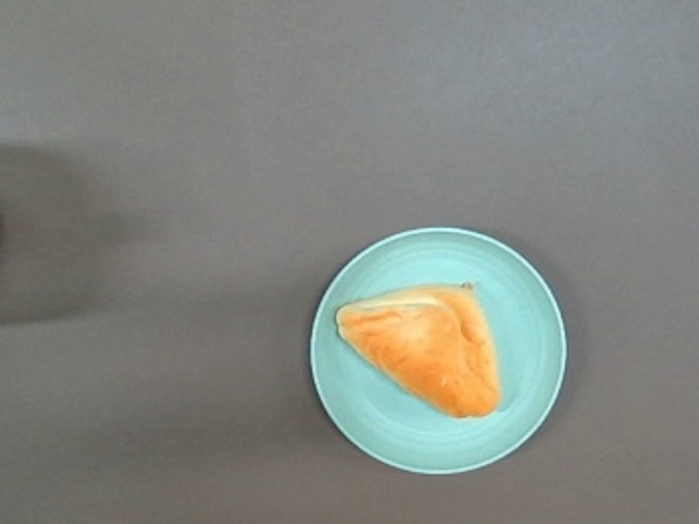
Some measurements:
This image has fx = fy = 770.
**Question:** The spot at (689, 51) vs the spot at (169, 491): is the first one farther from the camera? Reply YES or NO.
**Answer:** NO

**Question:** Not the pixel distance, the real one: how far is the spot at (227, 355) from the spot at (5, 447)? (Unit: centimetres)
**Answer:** 21.2

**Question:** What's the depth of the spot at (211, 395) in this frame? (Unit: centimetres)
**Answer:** 64.5

